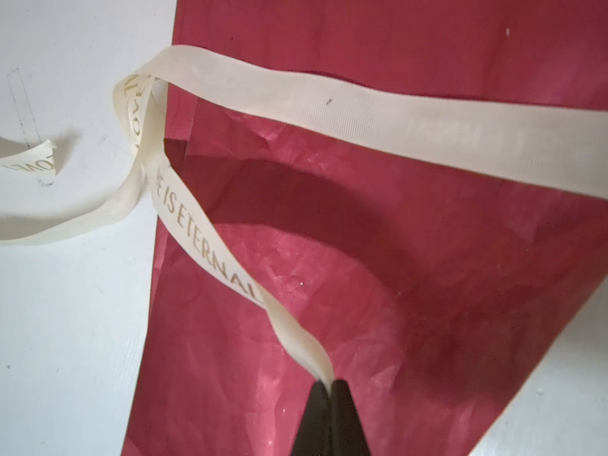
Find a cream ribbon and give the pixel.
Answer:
(431, 121)

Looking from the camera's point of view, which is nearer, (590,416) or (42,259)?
(590,416)

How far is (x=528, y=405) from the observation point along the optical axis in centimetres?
13.9

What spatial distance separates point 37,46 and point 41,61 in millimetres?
12

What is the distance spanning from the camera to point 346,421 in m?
0.076

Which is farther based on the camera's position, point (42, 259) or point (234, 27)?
point (42, 259)

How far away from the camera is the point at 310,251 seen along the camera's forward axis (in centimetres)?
15.0

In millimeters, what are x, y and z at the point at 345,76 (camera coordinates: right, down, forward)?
(19, -63, 139)

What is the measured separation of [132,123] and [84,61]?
2.53 inches

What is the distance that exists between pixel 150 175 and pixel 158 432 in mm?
135

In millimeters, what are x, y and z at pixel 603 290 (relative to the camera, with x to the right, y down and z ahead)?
(133, 26, 131)

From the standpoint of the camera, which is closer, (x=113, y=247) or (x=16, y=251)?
(x=113, y=247)

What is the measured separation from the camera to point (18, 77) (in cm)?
23.9

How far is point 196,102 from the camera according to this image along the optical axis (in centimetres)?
17.9

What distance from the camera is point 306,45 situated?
0.148 m

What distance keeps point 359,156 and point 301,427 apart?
0.100m

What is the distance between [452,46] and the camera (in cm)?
12.1

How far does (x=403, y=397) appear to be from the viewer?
146 millimetres
